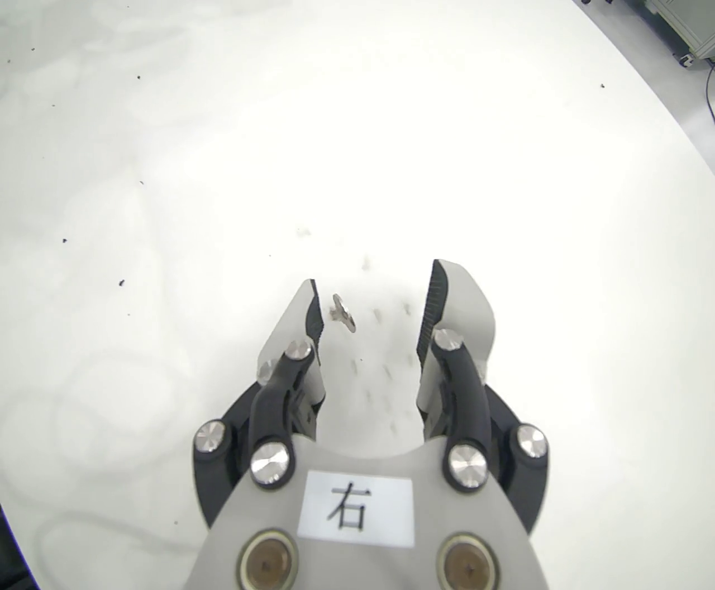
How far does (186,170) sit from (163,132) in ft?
0.11

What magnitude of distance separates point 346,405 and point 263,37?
0.835 feet

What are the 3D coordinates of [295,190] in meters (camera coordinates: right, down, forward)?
(-0.039, -0.054, 0.157)

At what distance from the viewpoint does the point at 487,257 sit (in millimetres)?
160

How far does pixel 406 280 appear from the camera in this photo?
0.494 ft

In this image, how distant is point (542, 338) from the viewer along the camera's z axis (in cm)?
15.2

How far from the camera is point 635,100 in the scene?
221 mm

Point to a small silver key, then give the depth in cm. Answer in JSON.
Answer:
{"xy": [342, 312], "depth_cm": 14.1}

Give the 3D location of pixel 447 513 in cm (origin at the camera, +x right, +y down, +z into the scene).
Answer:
(1.7, 4.5, 4.9)

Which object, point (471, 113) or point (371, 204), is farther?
point (471, 113)

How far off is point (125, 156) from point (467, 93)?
9.25 inches

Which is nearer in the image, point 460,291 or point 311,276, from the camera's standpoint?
point 460,291

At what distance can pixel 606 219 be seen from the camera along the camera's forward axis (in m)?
0.18

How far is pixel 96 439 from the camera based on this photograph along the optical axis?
0.12 m

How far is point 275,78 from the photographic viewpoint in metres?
0.18

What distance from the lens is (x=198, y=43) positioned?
17.8cm

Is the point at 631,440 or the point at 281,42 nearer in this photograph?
the point at 631,440

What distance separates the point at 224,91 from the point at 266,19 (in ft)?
0.25
